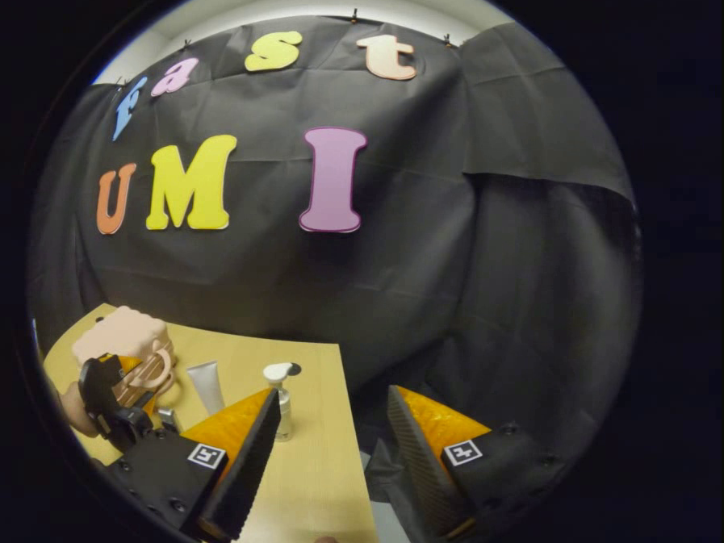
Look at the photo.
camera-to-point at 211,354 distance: 25.5 inches
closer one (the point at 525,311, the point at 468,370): the point at 525,311
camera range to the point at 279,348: 29.5 inches
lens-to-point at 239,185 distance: 26.8 inches
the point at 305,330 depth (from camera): 32.1 inches
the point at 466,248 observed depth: 33.6 inches
